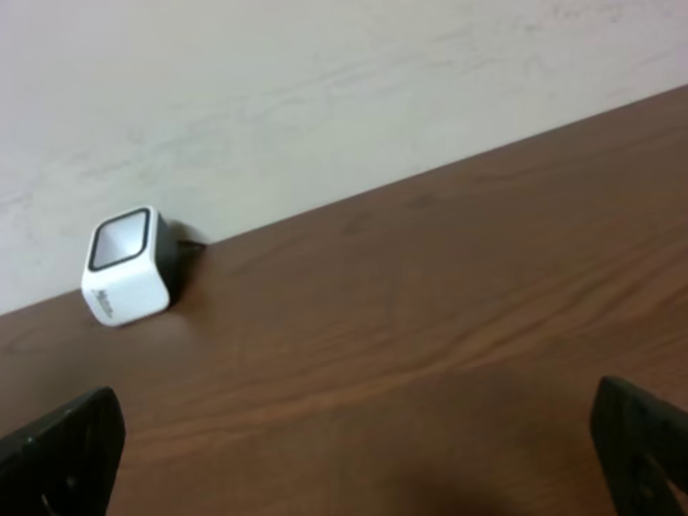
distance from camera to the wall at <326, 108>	53.5cm.
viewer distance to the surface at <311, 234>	54.4cm.
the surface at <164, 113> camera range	53.0cm.
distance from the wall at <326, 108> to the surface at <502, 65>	20.5cm.
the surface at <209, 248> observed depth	60.5cm.
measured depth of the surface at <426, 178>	56.4cm.
